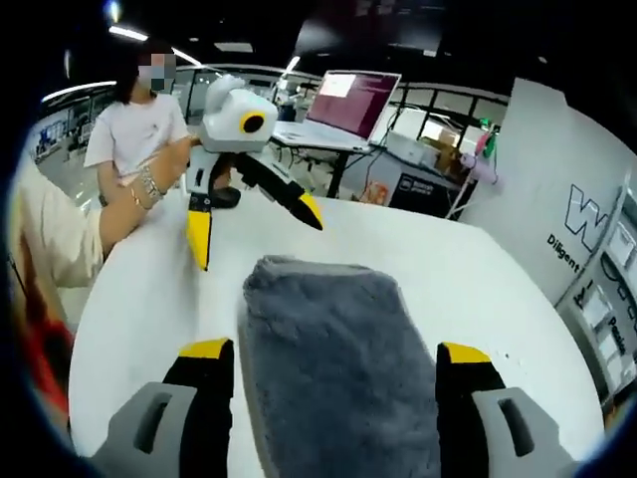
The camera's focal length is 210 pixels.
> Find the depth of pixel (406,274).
around 0.337 m
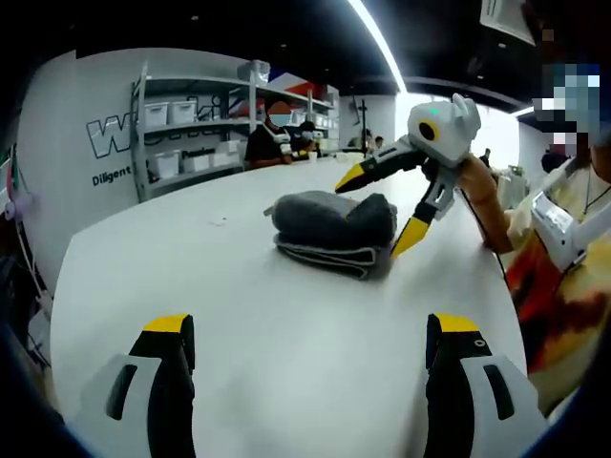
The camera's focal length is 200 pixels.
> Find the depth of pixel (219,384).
around 0.119 m
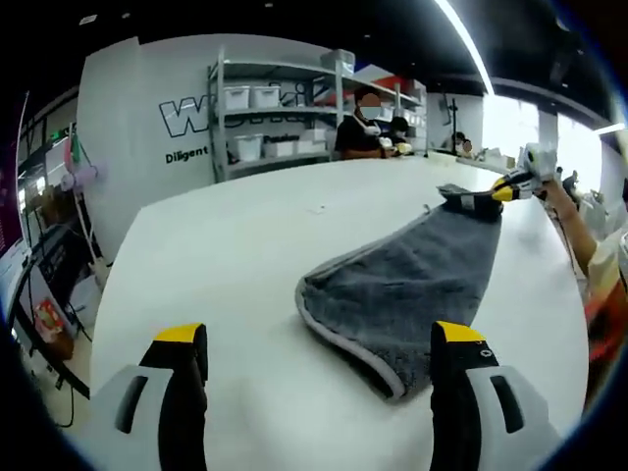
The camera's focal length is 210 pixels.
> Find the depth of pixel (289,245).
around 0.321 m
